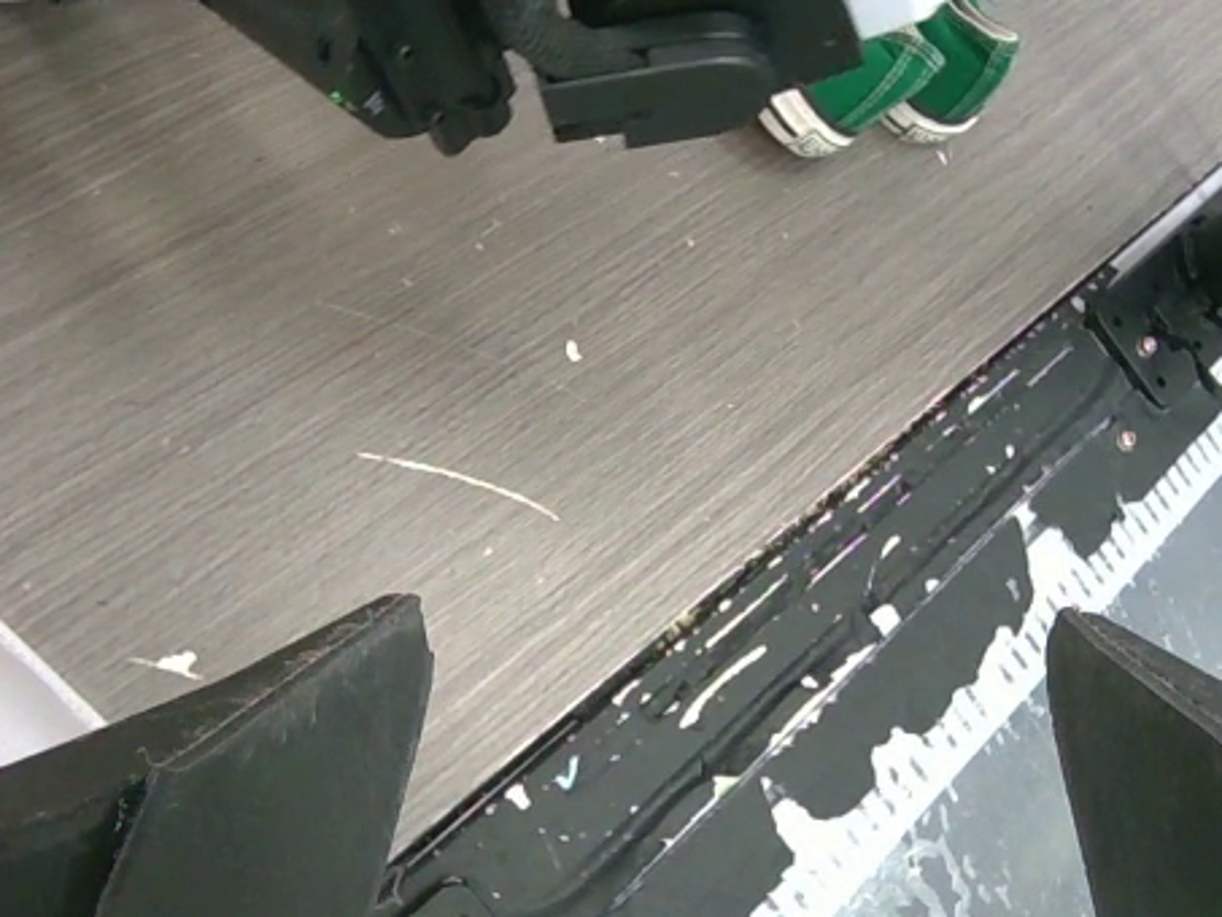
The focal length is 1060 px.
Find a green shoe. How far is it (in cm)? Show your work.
Location: (813, 120)
Edge pixels: (780, 140), (936, 48)
Size in the image = √((936 − 780)² + (140 − 48)²) = 181 px
Actual size ≈ 8.1 cm
Distance = focal length × actual size / size in the image = 1060 × 8.1 / 181 = 47.4 cm
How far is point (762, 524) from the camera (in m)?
0.46
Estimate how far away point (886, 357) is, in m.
0.51
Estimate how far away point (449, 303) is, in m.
0.43
